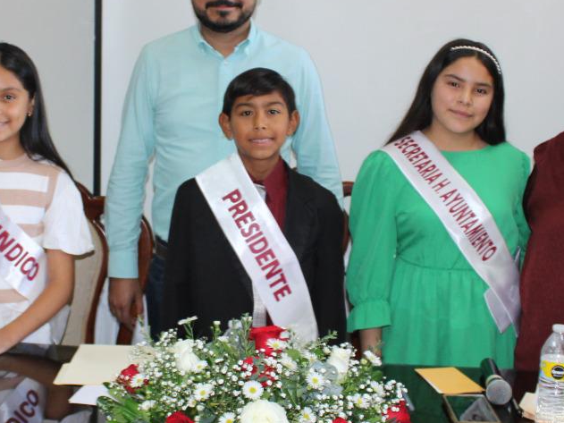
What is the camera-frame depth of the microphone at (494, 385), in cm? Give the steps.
Opposite edges: (492, 359), (500, 407)
True size across the view: about 9.2 cm
Apparent size = sqrt((500 - 492)^2 + (407 - 359)^2) = 49 px
Focal length: about 950 px
Distance from the camera = focal length * true size / apparent size = 950 * 9.2 / 49 = 178.4 cm
